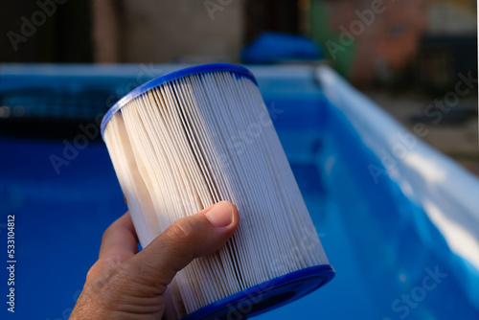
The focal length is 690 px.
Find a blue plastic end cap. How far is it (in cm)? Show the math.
Location: (174, 77)
Opposite edges: (102, 121), (239, 65)
Size in the image = sqrt((239 - 102)^2 + (121 - 65)^2) = 148 px
Actual size ≈ 9.8 cm
Depth = focal length * actual size / size in the image = 690 * 9.8 / 148 = 45.7 cm
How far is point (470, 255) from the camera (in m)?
0.602
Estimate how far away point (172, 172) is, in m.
0.455
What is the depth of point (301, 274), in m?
0.446
